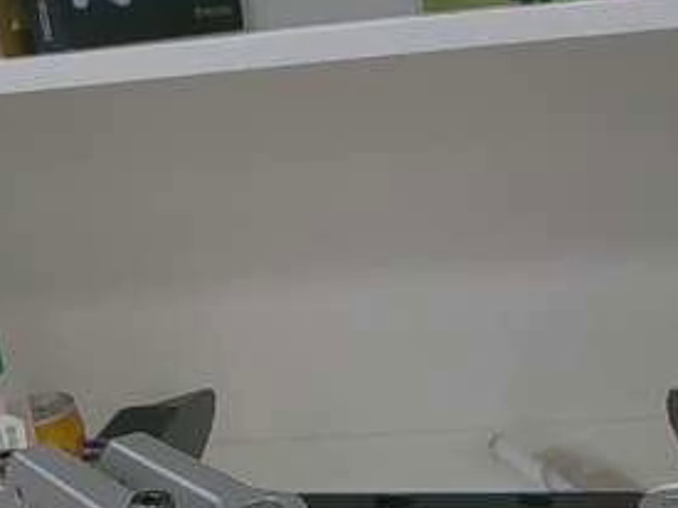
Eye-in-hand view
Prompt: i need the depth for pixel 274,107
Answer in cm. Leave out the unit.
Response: 75.0

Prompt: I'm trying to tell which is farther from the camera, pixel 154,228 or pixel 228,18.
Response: pixel 154,228

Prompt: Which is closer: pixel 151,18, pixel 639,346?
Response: pixel 151,18

